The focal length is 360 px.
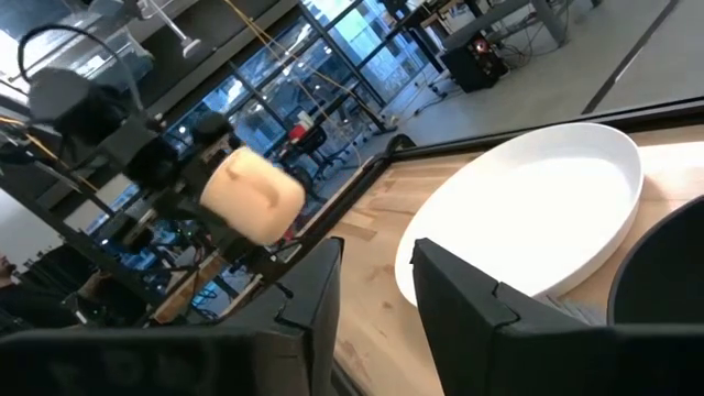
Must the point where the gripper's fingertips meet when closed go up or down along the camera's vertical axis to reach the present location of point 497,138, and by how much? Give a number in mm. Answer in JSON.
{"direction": "up", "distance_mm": 107}

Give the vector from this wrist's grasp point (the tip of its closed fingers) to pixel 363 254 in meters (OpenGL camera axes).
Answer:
(0.010, -0.073, -0.467)

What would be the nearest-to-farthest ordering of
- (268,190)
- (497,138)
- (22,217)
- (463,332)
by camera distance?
1. (463,332)
2. (268,190)
3. (497,138)
4. (22,217)

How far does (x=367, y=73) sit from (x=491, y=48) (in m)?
1.41

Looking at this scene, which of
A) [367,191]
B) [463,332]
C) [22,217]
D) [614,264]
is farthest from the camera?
[22,217]

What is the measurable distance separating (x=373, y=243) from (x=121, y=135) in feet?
1.24

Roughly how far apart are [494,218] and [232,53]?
4.02 m

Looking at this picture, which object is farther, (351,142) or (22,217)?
(351,142)

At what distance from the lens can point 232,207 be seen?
362 millimetres

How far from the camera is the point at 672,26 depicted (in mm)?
2001

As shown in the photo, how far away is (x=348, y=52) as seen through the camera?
13.366ft

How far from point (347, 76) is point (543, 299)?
13.515ft

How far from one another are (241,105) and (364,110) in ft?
4.55

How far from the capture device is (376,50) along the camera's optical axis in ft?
13.67

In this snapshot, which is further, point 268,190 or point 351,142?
point 351,142

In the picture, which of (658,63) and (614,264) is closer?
(614,264)

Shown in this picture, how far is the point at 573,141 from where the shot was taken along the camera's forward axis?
37.5 centimetres

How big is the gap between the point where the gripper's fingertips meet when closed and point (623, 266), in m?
0.15

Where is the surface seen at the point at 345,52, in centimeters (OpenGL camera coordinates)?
(-5.2, 166.3, -407.8)

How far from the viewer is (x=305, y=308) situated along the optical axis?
0.209 feet

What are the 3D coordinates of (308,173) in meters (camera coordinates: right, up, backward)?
(-0.484, 0.283, -4.134)

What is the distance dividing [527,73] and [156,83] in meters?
3.58

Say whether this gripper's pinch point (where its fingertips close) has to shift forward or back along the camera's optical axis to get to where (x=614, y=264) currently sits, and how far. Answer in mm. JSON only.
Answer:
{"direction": "forward", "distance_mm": 152}

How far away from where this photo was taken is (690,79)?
5.255 ft

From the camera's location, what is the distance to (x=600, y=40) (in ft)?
8.10

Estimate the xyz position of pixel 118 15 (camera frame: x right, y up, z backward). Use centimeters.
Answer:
(-211.0, 165.2, -321.1)

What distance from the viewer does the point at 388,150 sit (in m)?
0.85
